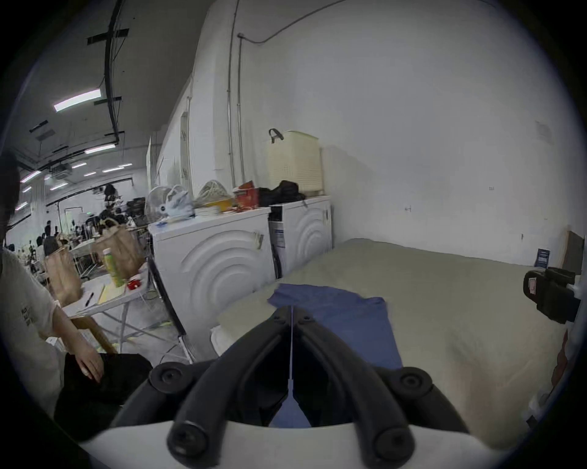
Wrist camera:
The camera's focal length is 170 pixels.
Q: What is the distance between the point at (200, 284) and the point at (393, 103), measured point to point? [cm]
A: 160.3 cm.
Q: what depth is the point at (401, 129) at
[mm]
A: 911 mm.
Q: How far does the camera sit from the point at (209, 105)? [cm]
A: 130.7 cm.
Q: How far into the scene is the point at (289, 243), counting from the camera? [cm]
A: 99.5 cm.
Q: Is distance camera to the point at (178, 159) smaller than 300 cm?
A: Yes.
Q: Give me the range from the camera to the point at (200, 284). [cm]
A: 60.8 cm.
